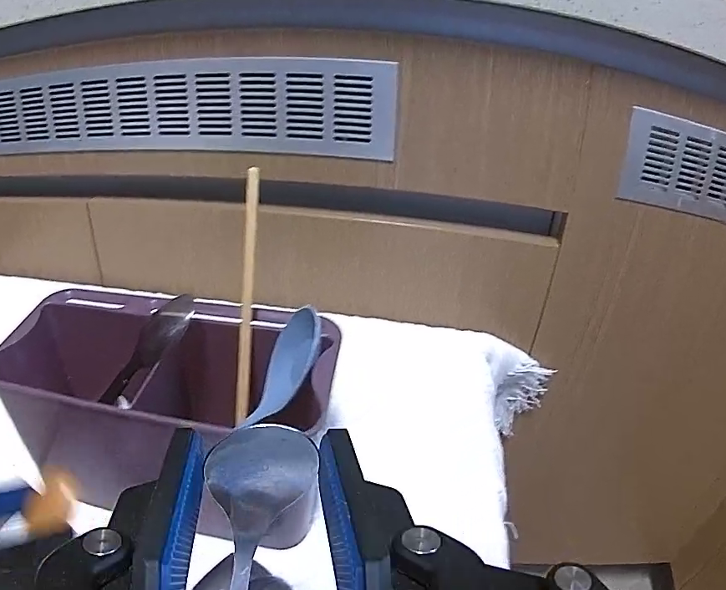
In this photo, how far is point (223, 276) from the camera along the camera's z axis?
1.562 ft

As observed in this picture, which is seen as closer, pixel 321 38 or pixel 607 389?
pixel 321 38

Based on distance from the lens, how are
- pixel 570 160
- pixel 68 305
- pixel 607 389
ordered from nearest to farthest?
pixel 68 305
pixel 570 160
pixel 607 389

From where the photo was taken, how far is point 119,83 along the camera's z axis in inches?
14.98

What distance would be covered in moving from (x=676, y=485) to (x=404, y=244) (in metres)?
0.51

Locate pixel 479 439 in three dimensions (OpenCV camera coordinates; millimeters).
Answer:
(88, 104, 361)

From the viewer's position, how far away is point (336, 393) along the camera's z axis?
15.38 inches

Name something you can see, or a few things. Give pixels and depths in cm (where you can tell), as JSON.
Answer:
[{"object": "caddy", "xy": [97, 420], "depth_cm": 22.1}, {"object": "wooden chopstick", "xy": [247, 287]}, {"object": "white cloth", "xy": [431, 412], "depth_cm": 38.1}, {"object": "dark ladle", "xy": [155, 345], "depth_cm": 26.9}, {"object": "grey-blue spoon", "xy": [293, 362], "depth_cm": 27.7}, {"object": "metal spoon", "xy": [256, 495], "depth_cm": 12.5}]

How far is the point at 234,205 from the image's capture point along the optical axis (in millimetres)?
444

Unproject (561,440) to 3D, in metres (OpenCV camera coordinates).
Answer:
(0.231, 0.160, 0.541)

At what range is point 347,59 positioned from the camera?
14.34 inches

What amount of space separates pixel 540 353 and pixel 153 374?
14.48 inches

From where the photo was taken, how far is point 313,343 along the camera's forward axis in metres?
0.27

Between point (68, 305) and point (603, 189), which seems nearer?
point (68, 305)

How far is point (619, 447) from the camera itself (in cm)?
54.0

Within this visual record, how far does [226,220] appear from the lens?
44.7cm

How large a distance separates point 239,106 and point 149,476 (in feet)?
0.95

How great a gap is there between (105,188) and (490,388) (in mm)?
398
